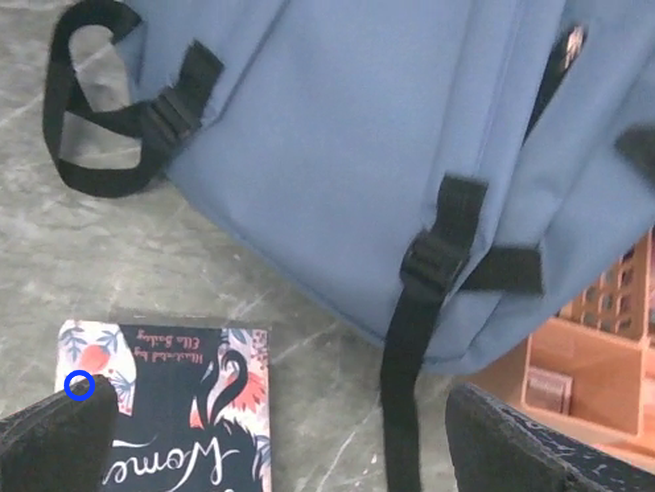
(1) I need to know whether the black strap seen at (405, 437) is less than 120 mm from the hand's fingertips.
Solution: No
